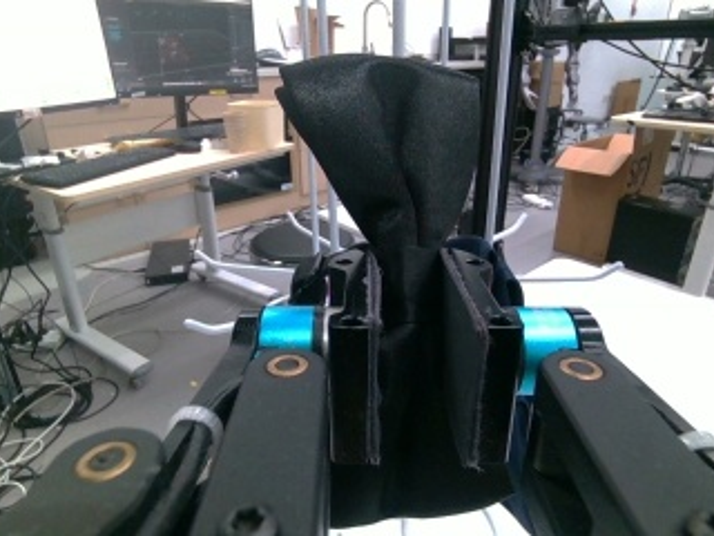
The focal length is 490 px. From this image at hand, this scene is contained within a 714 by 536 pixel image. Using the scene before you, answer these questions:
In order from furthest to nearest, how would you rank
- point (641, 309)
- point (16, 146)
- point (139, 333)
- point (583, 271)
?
point (139, 333), point (16, 146), point (583, 271), point (641, 309)

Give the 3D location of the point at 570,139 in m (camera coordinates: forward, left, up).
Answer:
(3.670, -1.626, 0.979)

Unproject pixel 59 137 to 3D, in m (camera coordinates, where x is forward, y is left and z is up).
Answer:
(2.057, 1.268, 0.556)

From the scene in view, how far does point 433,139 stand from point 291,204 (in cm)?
294.1

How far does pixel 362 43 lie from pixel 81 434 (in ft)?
9.589

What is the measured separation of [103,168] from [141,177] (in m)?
0.121

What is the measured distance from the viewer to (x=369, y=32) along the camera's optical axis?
10.721 feet

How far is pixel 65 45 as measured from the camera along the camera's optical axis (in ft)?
4.489

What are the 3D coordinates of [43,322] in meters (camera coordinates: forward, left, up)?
(1.769, 1.147, -0.200)

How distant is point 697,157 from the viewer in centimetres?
375.8

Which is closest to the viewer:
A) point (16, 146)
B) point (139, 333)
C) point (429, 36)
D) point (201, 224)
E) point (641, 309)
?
point (641, 309)

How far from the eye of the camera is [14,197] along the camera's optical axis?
2196 millimetres

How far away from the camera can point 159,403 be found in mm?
1418

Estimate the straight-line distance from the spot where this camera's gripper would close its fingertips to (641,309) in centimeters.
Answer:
62.7

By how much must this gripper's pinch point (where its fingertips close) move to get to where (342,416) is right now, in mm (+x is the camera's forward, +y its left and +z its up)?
(-33, 13, -17)

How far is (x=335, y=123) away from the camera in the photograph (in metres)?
0.087

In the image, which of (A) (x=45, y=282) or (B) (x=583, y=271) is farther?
(A) (x=45, y=282)

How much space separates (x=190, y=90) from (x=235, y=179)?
42.22 inches

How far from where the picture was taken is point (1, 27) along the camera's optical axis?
1.233 metres

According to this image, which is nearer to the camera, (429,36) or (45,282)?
(45,282)

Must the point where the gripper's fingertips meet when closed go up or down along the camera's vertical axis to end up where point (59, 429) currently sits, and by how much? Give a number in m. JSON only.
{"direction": "down", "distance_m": 0.432}

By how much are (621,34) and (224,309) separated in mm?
1562

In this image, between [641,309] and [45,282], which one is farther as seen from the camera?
[45,282]

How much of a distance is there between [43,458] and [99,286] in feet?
3.348

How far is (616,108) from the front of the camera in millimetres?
4742

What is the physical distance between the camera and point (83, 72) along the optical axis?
142.7 cm

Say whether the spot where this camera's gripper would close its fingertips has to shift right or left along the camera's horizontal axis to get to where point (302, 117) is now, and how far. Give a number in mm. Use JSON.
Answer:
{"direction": "left", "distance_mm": 20}
